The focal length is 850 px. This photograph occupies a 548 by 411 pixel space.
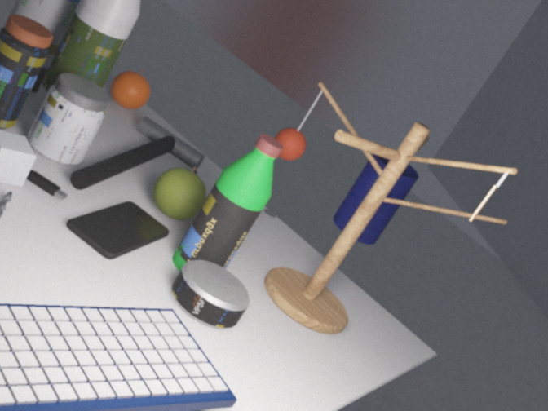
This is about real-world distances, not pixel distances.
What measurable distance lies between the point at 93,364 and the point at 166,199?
367 millimetres

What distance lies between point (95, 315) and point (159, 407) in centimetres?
11.3

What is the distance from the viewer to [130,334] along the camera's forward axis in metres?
0.795

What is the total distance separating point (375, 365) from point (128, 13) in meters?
0.547

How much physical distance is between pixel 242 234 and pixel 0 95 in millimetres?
344

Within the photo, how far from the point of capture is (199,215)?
0.976 metres

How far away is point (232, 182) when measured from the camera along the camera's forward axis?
944mm

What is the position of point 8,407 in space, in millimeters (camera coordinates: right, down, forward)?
(-200, 152, 632)

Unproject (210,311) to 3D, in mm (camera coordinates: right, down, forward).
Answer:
(-67, 114, 903)

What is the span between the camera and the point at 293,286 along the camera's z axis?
108.5 cm

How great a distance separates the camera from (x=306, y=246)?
1.262m

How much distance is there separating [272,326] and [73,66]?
0.433m

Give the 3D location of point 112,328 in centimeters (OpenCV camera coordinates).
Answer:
(-15.0, 11.5, 78.7)

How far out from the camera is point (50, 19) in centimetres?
115.7

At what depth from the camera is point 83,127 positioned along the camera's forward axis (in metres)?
1.037

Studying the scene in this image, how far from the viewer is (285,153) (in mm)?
1089

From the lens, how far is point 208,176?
4.243 feet
